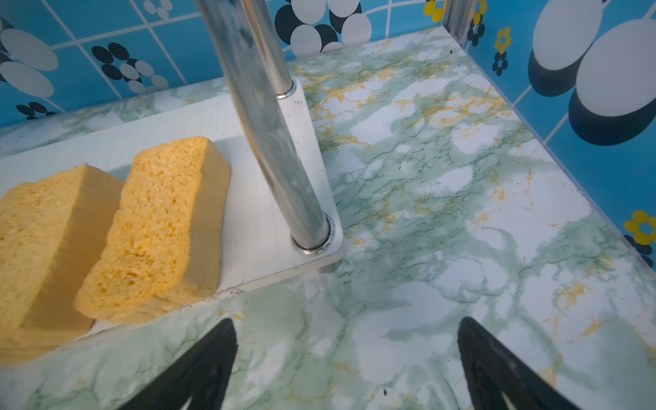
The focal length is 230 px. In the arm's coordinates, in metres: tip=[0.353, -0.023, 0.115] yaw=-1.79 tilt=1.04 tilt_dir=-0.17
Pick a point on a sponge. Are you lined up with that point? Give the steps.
Sponge: pixel (155, 271)
Where the gripper would land if lowered straight down: (355, 341)
Error right in the picture ≈ -0.104 m
Error up in the picture ≈ 0.029 m
Picture right, in the arm's axes = (cos(yaw), sin(yaw)) = (cos(-1.79), sin(-1.79)) = (-0.217, -0.976)
Picture up, in the arm's axes = (-sin(yaw), cos(yaw)) = (0.976, -0.217)
Move = error right * picture right + error up * picture up = -0.104 * (-0.217, -0.976) + 0.029 * (0.976, -0.217) = (0.051, 0.095) m
Goal = tip + move = (0.353, -0.023) + (0.051, 0.095) = (0.404, 0.072) m
Distance to move = sqrt(0.051^2 + 0.095^2) = 0.108 m
Lined up (within 0.02 m)? 0.108 >= 0.02, so no
